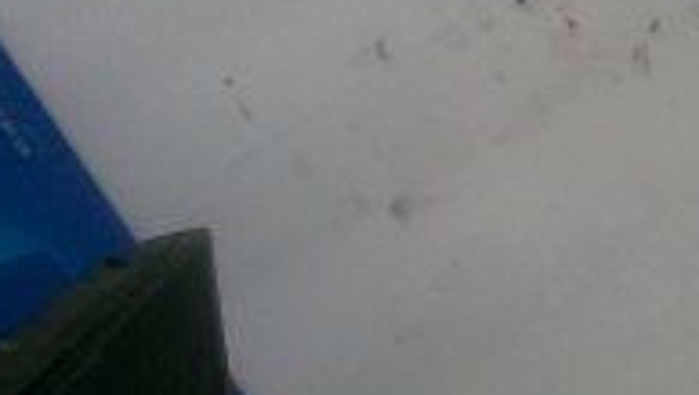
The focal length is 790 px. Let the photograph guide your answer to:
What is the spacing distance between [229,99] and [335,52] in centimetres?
3.7

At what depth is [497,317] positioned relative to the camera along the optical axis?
0.833 feet

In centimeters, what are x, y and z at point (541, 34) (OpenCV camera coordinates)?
(6.0, -5.1, 24.1)

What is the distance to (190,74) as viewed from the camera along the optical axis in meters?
0.267

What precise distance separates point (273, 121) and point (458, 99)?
6.0 centimetres

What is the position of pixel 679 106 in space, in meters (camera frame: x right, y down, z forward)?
(0.103, -0.029, 0.234)

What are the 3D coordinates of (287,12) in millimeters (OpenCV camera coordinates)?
(-18, -58, 258)

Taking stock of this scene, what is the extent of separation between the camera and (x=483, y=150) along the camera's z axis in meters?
0.249

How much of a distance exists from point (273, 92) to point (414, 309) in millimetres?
84

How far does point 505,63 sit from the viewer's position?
24.5cm

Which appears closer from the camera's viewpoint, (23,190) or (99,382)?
(99,382)

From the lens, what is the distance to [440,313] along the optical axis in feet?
0.846

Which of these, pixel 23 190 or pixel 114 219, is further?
pixel 114 219

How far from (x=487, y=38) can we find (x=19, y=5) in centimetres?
15.1

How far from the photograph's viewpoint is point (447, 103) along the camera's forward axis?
250mm

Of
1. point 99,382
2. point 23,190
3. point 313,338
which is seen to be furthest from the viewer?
point 313,338

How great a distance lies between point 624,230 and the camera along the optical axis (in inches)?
9.53

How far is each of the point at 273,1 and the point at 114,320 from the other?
0.194 meters

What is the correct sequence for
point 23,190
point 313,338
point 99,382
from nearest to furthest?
1. point 99,382
2. point 23,190
3. point 313,338

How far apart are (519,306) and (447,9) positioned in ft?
0.322

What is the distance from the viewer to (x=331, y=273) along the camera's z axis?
0.264m

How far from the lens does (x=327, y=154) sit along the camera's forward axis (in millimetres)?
260

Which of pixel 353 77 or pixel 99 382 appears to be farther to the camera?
pixel 353 77
